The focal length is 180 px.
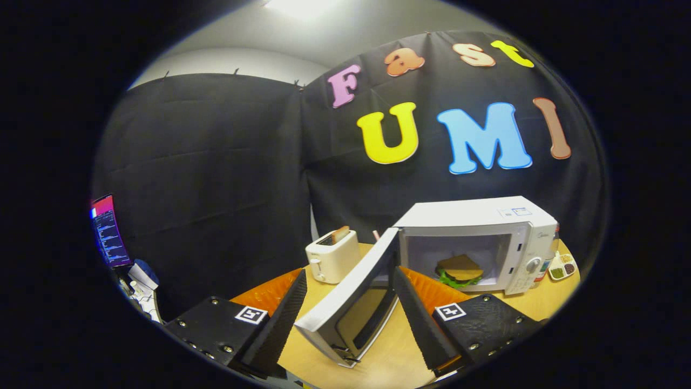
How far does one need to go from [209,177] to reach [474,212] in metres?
1.014

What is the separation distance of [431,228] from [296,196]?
33.02 inches

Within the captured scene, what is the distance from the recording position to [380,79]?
0.701 metres

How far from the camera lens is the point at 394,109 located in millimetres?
697

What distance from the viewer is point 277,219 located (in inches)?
35.62

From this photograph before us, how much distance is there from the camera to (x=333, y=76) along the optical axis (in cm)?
87.6

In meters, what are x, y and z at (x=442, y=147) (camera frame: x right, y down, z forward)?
(0.365, -0.243, 0.602)

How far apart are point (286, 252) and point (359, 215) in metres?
0.479

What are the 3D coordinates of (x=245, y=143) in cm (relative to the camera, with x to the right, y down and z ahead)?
(-55.4, -34.9, 76.6)

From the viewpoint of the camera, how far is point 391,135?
0.737 meters

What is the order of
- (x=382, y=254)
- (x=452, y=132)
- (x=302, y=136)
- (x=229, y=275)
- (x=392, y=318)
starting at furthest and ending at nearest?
(x=302, y=136), (x=229, y=275), (x=452, y=132), (x=392, y=318), (x=382, y=254)

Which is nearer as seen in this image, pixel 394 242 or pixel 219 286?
pixel 394 242

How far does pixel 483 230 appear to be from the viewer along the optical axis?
0.271m

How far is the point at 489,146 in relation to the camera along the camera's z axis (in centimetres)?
47.2

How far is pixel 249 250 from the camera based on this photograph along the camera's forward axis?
2.499ft

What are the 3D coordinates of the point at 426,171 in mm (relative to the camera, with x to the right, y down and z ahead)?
(309, -140, 670)

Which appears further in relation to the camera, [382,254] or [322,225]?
[322,225]

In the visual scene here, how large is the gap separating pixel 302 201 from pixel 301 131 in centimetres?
52.9

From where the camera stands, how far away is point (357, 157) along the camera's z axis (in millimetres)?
861

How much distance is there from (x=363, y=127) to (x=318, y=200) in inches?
21.46

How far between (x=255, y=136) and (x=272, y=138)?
110 millimetres

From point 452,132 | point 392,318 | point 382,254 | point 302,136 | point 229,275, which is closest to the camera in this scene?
point 382,254

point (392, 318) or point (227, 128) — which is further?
point (227, 128)
